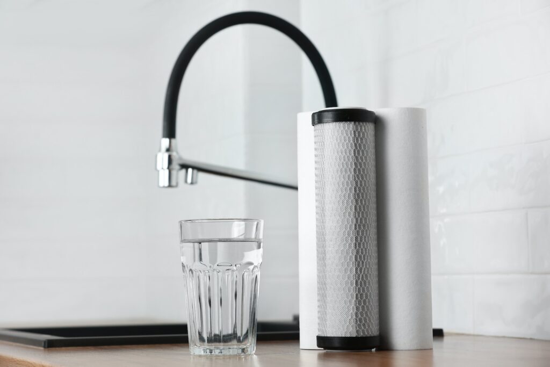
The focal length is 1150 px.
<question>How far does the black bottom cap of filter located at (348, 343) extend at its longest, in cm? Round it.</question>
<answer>6 centimeters end to end.</answer>
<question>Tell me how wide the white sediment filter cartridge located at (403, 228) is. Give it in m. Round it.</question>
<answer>0.05 meters, roughly.</answer>
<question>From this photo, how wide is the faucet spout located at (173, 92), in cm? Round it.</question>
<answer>Around 25 centimeters, I'd say.</answer>
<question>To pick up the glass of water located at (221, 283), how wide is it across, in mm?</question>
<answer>About 74 millimeters across.</answer>
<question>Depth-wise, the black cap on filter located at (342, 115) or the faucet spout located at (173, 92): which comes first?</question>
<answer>Looks like the black cap on filter.</answer>
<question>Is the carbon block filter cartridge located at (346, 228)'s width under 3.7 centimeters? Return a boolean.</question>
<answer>false</answer>
